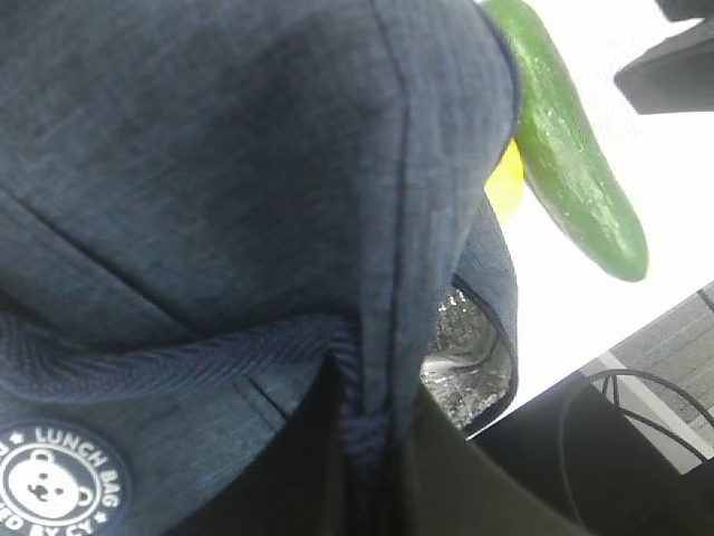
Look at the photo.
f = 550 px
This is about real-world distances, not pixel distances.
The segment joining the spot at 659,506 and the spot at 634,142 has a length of 387 mm.
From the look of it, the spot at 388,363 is 99 mm from the camera.
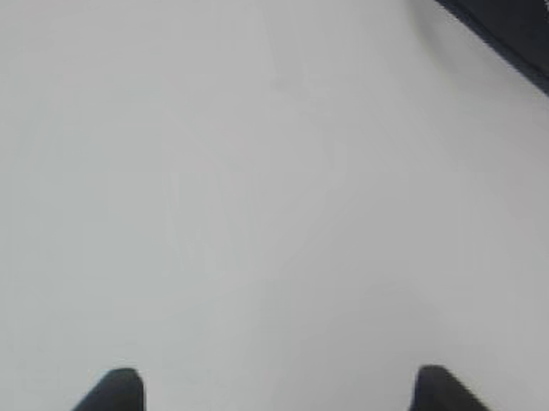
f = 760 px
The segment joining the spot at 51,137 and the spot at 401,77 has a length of 227 mm.
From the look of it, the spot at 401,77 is 488 mm from the camera.
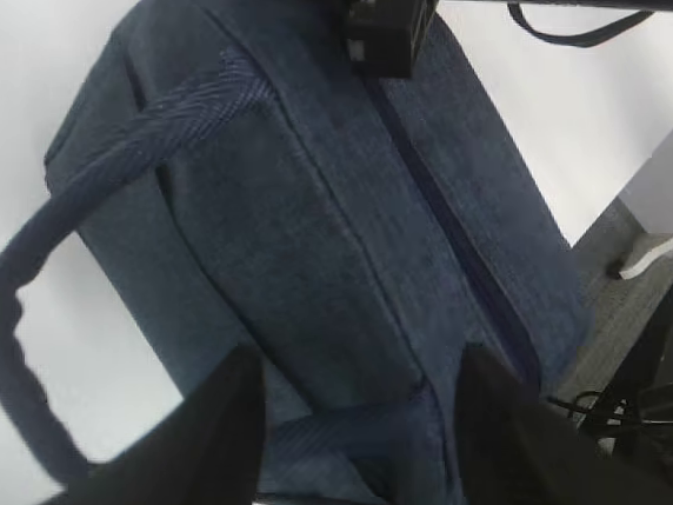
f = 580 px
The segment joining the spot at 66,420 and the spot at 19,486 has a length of 36 mm.
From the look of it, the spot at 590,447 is 81 mm from the camera.
